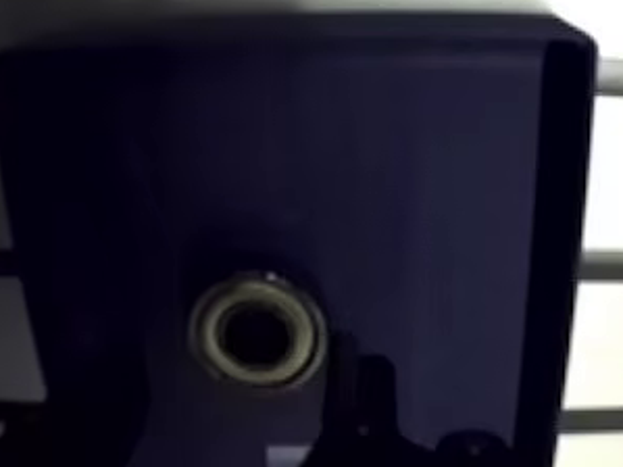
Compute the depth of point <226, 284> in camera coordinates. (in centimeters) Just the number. 18.8
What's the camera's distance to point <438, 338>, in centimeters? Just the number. 20.2
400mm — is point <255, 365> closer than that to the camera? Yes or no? Yes.
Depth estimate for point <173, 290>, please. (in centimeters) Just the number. 20.1
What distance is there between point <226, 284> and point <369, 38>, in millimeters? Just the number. 66
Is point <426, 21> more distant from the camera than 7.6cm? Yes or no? Yes.
